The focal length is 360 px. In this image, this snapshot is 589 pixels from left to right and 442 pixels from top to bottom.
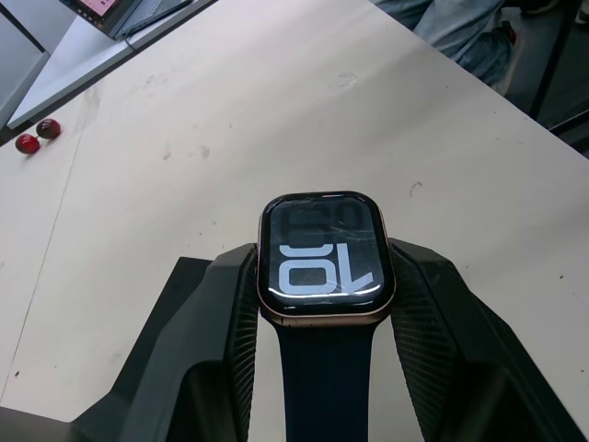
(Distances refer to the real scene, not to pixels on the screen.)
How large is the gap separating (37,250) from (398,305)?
402 millimetres

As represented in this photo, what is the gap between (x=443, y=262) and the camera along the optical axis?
78 millimetres

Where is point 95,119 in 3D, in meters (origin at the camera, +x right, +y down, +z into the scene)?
(-0.287, -0.152, 0.528)

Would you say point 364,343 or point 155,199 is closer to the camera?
point 364,343

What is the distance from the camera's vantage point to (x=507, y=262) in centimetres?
15.4

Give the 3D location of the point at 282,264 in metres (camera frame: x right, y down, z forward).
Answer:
(-0.002, 0.010, 0.087)

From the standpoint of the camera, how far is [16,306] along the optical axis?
32.3 centimetres

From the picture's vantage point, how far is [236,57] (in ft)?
1.388

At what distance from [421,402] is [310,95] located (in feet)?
0.892

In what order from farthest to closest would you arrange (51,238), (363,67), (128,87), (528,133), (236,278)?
(128,87) > (51,238) > (363,67) > (528,133) > (236,278)

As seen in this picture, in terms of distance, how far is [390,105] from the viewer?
25.2 cm

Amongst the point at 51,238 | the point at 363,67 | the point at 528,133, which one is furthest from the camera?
the point at 51,238

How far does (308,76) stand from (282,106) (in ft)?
0.130

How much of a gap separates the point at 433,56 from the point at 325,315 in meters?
0.254

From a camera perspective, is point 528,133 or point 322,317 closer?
point 322,317

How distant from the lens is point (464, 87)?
0.231 metres

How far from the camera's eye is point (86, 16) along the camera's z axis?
0.827 meters

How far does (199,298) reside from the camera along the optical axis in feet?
0.231

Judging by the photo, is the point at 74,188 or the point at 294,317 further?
the point at 74,188

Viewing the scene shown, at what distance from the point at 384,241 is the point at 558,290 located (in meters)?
0.099

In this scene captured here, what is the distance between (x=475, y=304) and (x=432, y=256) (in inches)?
0.70

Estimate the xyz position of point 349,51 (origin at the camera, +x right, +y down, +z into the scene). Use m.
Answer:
(0.053, -0.153, 0.320)

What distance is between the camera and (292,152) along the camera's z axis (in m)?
0.269
